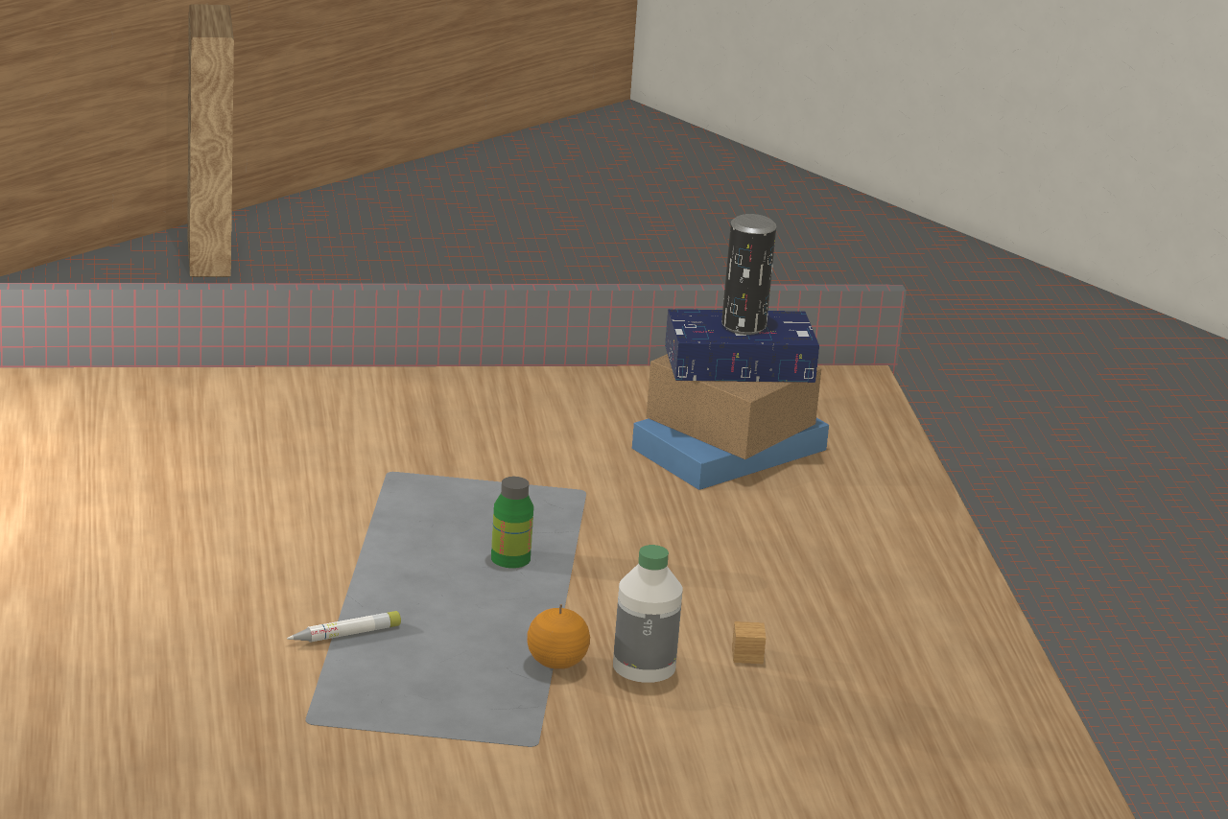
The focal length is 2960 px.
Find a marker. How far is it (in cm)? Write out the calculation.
Pixel: (348, 627)
Edge pixels: (287, 638), (400, 617)
Size in pixels = sqrt((400 - 287)**2 + (638 - 617)**2) = 115 px
Real size ~ 12.3 cm
Distance = focal length * real size / size in pixels = 2960 * 12.3 / 115 = 316.6 cm
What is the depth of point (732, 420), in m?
3.43
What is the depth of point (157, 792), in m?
2.80
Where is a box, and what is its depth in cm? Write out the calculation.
Pixel: (740, 353)
Edge pixels: (665, 344), (818, 347)
Size in pixels = sqrt((818 - 665)**2 + (347 - 344)**2) = 153 px
Real size ~ 18.0 cm
Distance = focal length * real size / size in pixels = 2960 * 18.0 / 153 = 348.2 cm
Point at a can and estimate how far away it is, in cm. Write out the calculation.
Pixel: (748, 273)
Edge pixels: (743, 334), (754, 214)
Size in pixels = sqrt((754 - 743)**2 + (334 - 214)**2) = 121 px
Real size ~ 14.2 cm
Distance = focal length * real size / size in pixels = 2960 * 14.2 / 121 = 347.4 cm
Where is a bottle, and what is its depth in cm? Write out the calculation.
Pixel: (512, 525)
Edge pixels: (510, 567), (515, 476)
Size in pixels = sqrt((515 - 510)**2 + (567 - 476)**2) = 91 px
Real size ~ 10.2 cm
Distance = focal length * real size / size in pixels = 2960 * 10.2 / 91 = 331.8 cm
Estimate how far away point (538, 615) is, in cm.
304.6
